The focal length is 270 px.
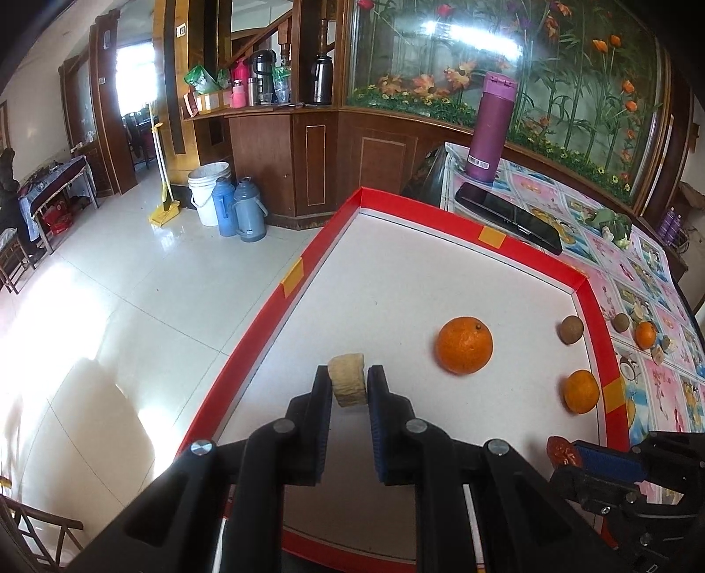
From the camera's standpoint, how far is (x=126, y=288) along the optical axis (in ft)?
3.99

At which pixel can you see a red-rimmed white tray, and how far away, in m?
(309,260), 0.176 m

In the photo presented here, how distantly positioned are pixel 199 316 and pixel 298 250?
645 mm

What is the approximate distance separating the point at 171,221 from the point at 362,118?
5.153 feet

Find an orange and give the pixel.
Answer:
(646, 334)

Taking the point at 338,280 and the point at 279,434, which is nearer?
the point at 279,434

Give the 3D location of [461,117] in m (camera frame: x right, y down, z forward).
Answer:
(0.557, -0.917, 1.020)

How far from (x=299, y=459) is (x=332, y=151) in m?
1.51

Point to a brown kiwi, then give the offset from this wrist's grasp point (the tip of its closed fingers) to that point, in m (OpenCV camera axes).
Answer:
(572,329), offset (0.187, -0.013, 0.038)

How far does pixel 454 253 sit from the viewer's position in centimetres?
23.4

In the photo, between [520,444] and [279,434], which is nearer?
[279,434]

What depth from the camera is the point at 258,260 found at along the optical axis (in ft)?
4.60

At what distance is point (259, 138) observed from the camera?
120.7 cm

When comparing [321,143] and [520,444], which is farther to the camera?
[321,143]

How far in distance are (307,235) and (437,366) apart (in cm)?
151.9

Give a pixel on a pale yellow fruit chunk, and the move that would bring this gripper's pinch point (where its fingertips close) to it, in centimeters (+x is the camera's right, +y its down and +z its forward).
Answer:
(348, 385), offset (0.0, -0.2, -2.4)

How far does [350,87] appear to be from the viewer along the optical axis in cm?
108.2

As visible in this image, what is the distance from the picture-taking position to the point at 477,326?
0.13m

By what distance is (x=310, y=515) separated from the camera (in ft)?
0.31

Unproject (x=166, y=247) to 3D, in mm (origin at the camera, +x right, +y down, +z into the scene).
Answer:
(-1202, -375, 1471)

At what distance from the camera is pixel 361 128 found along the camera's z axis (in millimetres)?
1171
